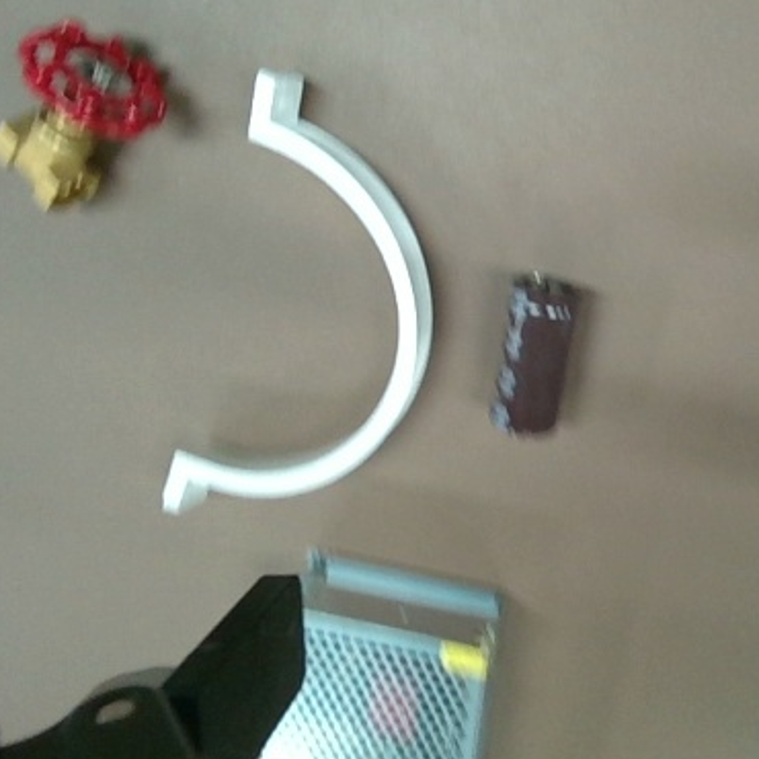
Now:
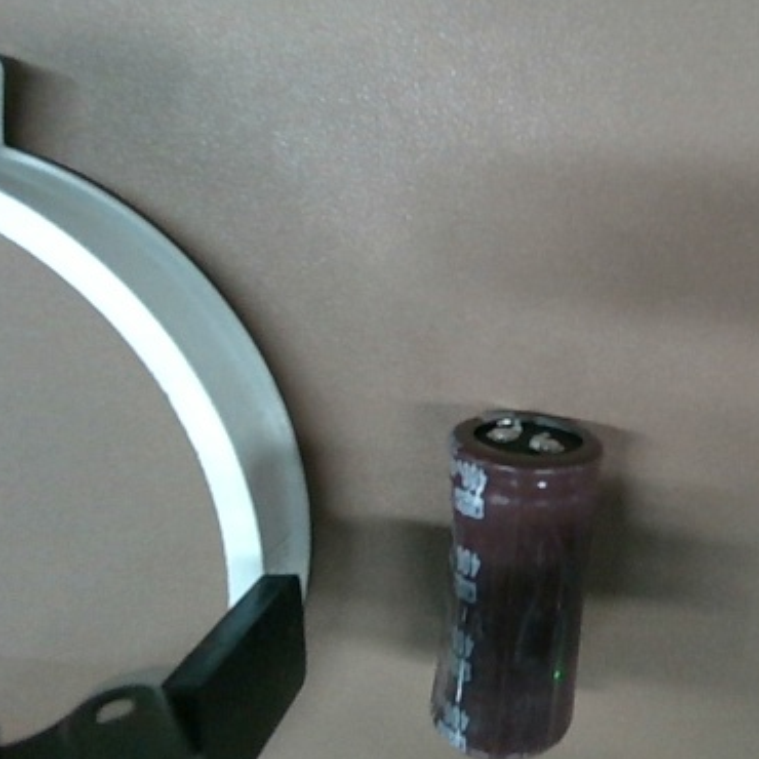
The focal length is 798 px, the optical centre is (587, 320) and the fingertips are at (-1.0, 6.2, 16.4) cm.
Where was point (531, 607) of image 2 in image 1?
[544, 364]
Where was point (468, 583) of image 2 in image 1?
[515, 350]
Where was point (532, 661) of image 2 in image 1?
[542, 389]
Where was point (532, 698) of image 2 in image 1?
[541, 406]
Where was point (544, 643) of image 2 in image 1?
[549, 382]
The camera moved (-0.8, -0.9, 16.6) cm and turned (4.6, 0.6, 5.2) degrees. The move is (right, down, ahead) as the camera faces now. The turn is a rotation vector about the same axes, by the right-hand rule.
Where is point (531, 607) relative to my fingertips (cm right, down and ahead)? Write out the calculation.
In image 1: (544, 364)
Lens distortion: small
With the camera's turn undone = (544, 364) rotated by (-4.6, -0.6, -5.2) degrees = (542, 433)
Parallax in y = 433 - 607 = -174 px
Pixels from centre = 433 - 320 = 113 px
Depth = (focal length * move down - pixels from centre * move ahead) / parallax = (798 * (-0.9) - 113 * 16.6) / (-174) = (-718.2 - 1875.8) / (-174) = -2594 / (-174) = 14.9 cm
Right of the camera = (x - centre x) * depth / focal length = (531 - 587) * 14.9 / 798 = -1.0 cm
Down from the camera = (y - centre y) * depth / focal length = (607 - 320) * 14.9 / 798 = 5.4 cm
Offset = (right, down, depth) - fingertips = (-1.0, 5.4, 14.9) - (-1.0, 6.2, 16.4) = (0.0, -0.8, -1.5) cm
Between the fingers? yes
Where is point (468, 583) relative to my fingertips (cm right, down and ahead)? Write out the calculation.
In image 1: (515, 350)
Lens distortion: small
With the camera's turn undone = (515, 350) rotated by (-4.6, -0.6, -5.2) degrees = (512, 421)
Parallax in y = 421 - 583 = -162 px
Pixels from centre = 421 - 320 = 101 px
Depth = (focal length * move down - pixels from centre * move ahead) / parallax = (798 * (-0.9) - 101 * 16.6) / (-162) = (-718.2 - 1676.6) / (-162) = -2394.8 / (-162) = 14.8 cm
Right of the camera = (x - centre x) * depth / focal length = (468 - 587) * 14.8 / 798 = -2.2 cm
Down from the camera = (y - centre y) * depth / focal length = (583 - 320) * 14.8 / 798 = 4.9 cm
Offset = (right, down, depth) - fingertips = (-2.2, 4.9, 14.8) - (-1.0, 6.2, 16.4) = (-1.2, -1.3, -1.6) cm
Between the fingers? maybe
